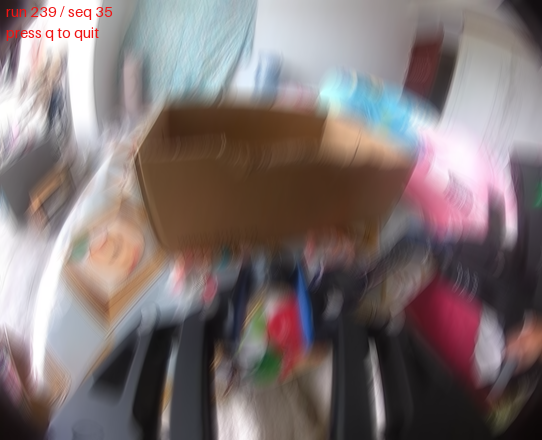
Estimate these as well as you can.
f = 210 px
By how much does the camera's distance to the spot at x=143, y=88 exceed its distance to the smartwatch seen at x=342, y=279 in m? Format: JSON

{"estimate_m": 1.319}

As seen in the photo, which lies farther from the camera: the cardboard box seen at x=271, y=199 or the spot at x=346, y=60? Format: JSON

{"estimate": "spot at x=346, y=60"}

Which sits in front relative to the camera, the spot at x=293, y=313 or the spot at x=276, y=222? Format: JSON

{"estimate": "spot at x=293, y=313"}

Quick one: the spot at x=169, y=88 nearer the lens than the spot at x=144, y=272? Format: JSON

{"estimate": false}

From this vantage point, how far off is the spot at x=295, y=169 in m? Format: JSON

{"estimate_m": 0.157}

